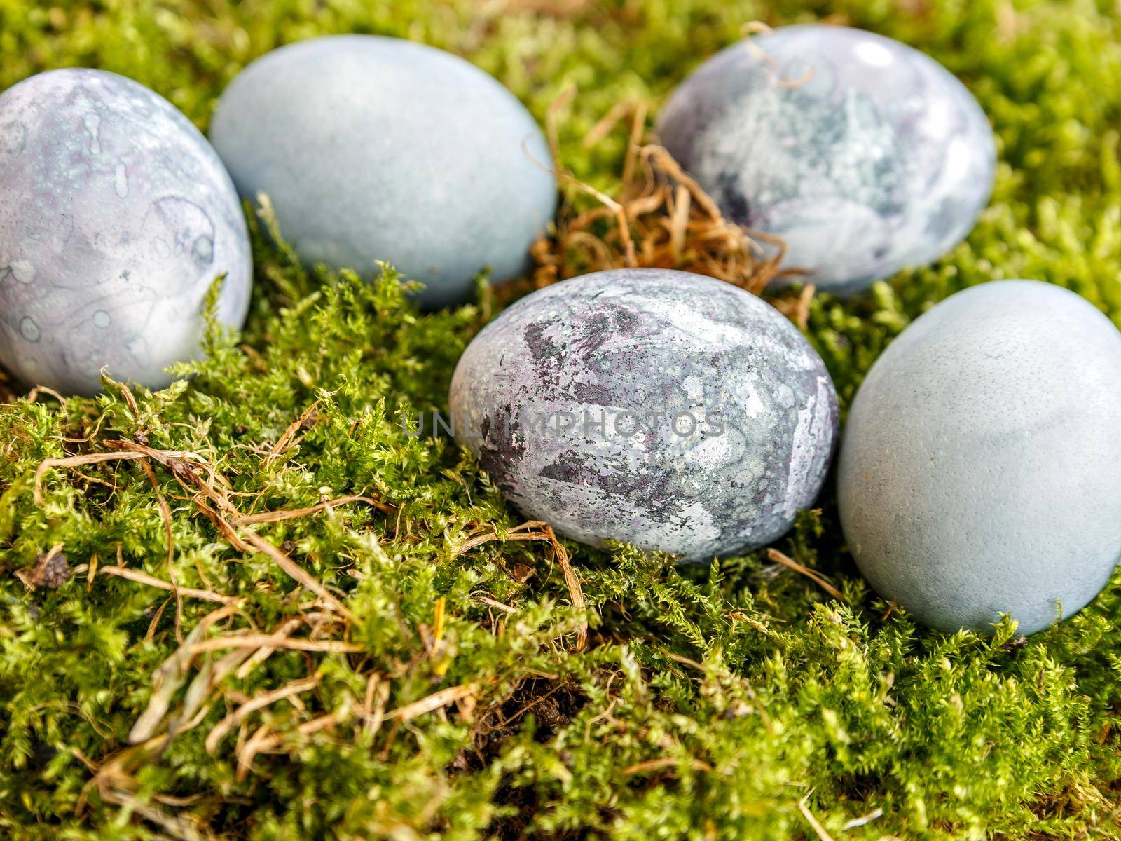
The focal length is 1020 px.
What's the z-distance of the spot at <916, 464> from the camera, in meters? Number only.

0.142

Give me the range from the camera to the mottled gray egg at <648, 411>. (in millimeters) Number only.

138

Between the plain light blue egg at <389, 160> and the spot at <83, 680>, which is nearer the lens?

spot at <83, 680>

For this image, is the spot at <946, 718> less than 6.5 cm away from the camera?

No

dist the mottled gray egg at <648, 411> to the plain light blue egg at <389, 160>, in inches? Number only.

2.4

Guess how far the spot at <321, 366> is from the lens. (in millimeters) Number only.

162

